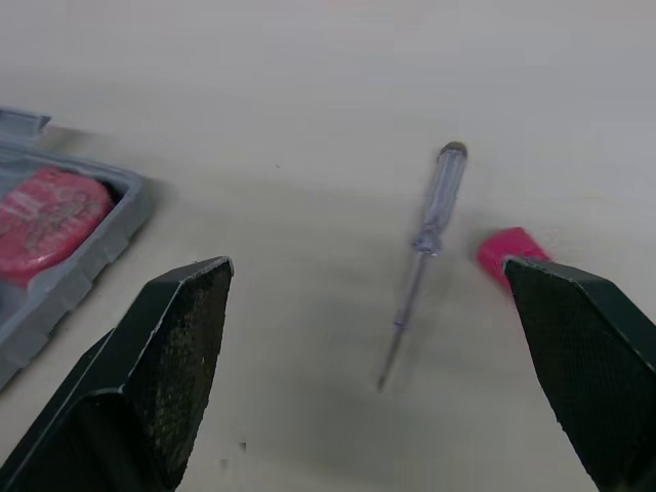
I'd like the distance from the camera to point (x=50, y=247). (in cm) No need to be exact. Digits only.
17
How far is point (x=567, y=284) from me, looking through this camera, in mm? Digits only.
75
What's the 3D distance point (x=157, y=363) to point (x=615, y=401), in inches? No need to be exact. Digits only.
3
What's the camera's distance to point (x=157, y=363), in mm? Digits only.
61
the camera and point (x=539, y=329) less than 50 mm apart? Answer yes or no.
no
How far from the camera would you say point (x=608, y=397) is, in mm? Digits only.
64
